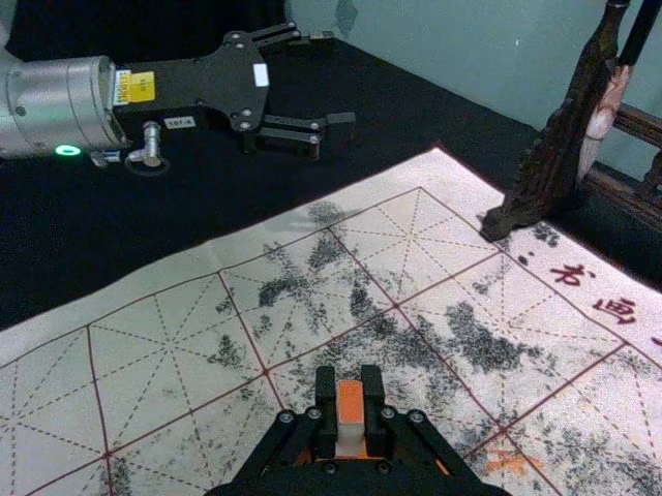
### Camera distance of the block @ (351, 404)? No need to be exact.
Close to 6 in.

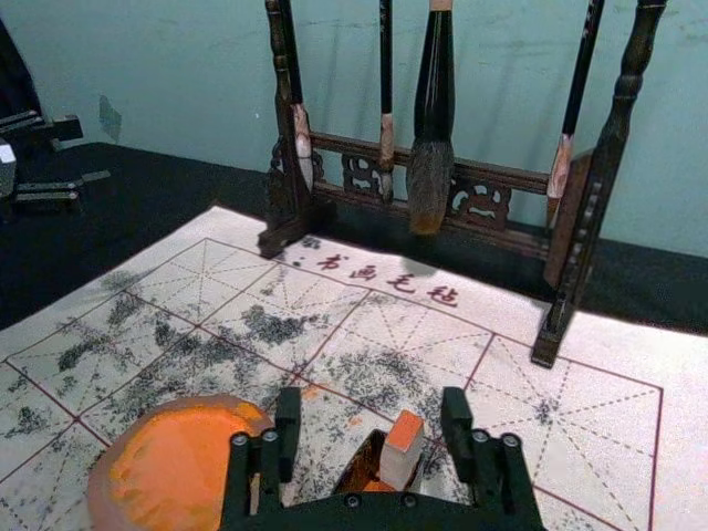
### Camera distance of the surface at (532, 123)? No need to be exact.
Close to 15 in.

